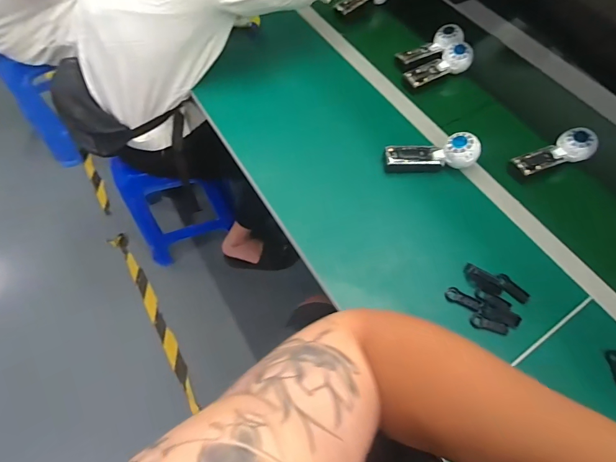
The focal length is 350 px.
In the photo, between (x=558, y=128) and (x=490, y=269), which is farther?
(x=558, y=128)

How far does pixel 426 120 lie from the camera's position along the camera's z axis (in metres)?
0.72

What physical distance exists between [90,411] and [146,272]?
1.547 feet

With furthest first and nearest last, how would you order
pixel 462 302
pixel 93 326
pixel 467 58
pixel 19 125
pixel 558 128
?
pixel 19 125 → pixel 93 326 → pixel 558 128 → pixel 467 58 → pixel 462 302

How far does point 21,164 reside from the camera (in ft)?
7.08

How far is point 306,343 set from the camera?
11.79 inches

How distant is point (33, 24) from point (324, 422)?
5.001 ft

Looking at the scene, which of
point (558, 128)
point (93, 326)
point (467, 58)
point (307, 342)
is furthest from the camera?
point (93, 326)

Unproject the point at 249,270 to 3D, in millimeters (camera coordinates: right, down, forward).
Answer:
(-212, 147, 1332)

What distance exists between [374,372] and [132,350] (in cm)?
121.6

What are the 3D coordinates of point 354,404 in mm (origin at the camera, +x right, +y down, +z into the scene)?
(36, 129, 260)

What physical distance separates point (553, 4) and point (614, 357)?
1.06 m

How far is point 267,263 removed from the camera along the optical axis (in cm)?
131.9

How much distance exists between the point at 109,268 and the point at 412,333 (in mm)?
1349

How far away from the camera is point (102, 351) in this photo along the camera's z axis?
1228 mm

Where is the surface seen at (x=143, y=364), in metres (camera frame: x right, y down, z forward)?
(-0.567, 0.464, 1.264)

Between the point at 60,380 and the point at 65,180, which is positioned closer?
the point at 60,380

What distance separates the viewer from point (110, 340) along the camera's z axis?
1.25 meters

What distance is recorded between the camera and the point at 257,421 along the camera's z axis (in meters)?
0.21

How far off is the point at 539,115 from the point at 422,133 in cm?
43.4

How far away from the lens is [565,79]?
872mm

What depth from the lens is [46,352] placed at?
3.733 feet

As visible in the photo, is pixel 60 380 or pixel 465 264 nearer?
pixel 465 264
